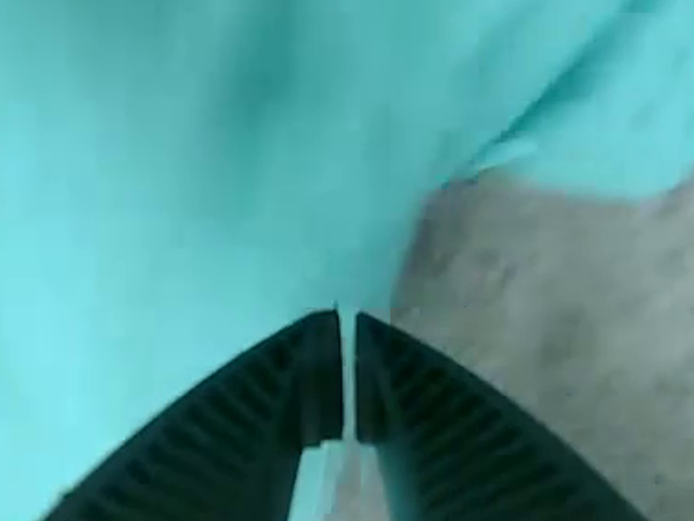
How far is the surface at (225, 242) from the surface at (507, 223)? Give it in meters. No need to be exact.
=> about 0.06 m
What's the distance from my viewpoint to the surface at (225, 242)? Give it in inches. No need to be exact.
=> about 7 in
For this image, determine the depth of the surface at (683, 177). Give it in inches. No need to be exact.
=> about 7 in
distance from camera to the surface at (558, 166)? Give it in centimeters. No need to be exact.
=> about 17 cm
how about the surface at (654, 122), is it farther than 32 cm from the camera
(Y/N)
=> N
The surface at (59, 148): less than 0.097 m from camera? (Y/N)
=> N
